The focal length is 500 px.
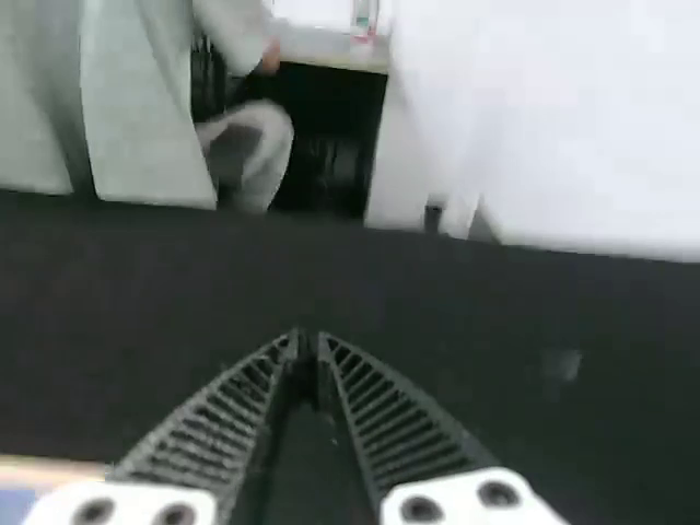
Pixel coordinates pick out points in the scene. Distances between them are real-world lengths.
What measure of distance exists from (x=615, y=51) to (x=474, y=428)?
0.702 metres

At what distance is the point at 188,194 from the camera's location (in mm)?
559

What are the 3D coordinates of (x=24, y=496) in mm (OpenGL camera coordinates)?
(-137, -103, -212)

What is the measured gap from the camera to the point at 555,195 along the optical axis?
89.4 centimetres

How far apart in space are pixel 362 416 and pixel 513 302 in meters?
0.286

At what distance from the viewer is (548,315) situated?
13.61 inches

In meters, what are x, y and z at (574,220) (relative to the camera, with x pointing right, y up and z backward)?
(0.381, 0.057, -0.823)

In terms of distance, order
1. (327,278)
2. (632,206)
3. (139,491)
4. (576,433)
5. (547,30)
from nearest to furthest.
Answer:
(139,491), (576,433), (327,278), (632,206), (547,30)

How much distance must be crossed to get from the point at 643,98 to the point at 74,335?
0.735 metres

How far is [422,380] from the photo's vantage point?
28.8 centimetres

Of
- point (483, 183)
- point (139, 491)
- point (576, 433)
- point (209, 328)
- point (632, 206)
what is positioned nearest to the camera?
point (139, 491)

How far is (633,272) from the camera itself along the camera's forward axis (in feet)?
1.304

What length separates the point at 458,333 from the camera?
1.060ft

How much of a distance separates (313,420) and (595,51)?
787 millimetres

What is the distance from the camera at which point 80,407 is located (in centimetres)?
25.3

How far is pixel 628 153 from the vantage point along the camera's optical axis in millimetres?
707

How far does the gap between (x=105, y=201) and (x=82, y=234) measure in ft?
0.167

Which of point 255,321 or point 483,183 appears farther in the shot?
point 483,183

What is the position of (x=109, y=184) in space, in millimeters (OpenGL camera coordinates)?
(-241, 73, -515)

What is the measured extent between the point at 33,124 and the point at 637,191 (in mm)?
732

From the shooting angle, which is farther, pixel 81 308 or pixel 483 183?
pixel 483 183

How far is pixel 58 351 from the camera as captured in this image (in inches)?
11.12

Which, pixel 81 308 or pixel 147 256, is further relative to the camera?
pixel 147 256
